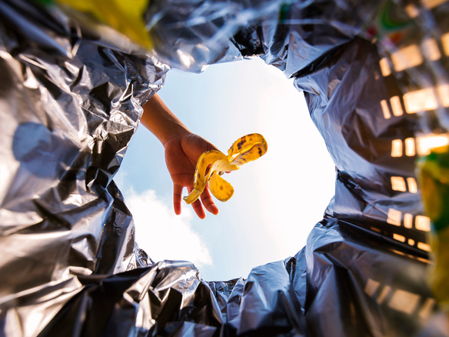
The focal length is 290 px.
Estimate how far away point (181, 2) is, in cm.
27.9
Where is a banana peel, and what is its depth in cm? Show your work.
Position in the image: (224, 165)
Endpoints: (184, 200), (261, 135)
Size in the image = √((261 - 184)² + (200 - 135)²) = 101 px
Real size ≈ 17.0 cm
Distance from the camera = focal length · real size / size in the image = 290 · 17.0 / 101 = 48.8 cm
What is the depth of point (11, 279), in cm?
31.0
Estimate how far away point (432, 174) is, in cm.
25.1
